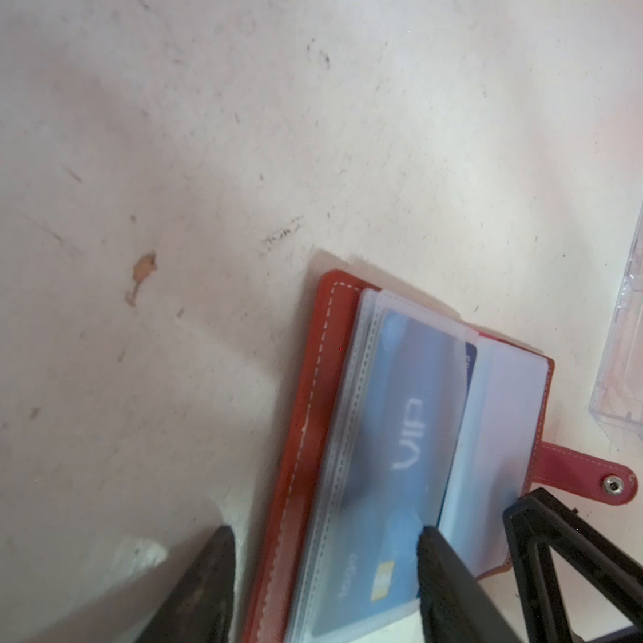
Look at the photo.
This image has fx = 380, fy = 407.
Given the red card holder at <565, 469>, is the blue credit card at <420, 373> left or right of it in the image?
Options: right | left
left
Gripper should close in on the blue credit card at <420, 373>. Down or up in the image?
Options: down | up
up
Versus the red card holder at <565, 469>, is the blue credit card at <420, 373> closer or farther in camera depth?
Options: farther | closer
closer
